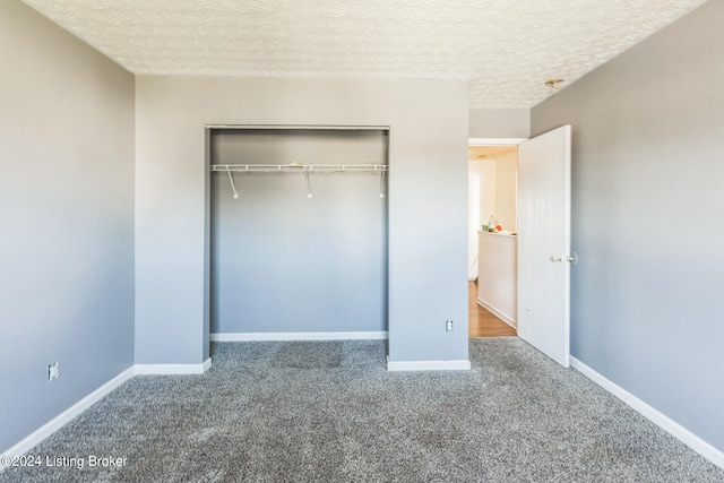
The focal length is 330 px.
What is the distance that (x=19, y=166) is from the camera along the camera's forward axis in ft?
5.88

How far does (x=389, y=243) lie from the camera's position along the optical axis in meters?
2.84

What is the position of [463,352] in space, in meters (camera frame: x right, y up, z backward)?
(0.90, -0.98, -2.89)

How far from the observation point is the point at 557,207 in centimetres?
294

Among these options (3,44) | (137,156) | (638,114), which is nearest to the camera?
(3,44)

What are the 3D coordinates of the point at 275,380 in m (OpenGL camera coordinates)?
(-0.71, -1.14, -2.67)

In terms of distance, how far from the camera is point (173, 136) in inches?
108

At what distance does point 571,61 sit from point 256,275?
3413mm

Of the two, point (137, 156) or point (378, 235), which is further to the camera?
point (378, 235)

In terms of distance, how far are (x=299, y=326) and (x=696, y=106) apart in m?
3.55

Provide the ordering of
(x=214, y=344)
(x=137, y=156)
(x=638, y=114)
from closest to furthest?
(x=638, y=114)
(x=137, y=156)
(x=214, y=344)

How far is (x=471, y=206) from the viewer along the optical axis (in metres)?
7.09

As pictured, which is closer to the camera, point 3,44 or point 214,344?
point 3,44

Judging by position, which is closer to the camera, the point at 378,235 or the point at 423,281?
the point at 423,281

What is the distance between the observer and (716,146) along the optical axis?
1.79 meters

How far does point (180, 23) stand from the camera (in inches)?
80.0

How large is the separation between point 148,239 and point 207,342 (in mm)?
1029

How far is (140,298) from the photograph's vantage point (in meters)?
2.75

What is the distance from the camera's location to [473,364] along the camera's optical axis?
2963mm

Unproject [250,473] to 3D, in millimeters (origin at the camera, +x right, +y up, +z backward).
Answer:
(-575, -1196, -1681)

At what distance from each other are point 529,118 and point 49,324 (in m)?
4.44

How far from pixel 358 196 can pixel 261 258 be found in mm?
1230

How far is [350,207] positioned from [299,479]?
8.08 ft
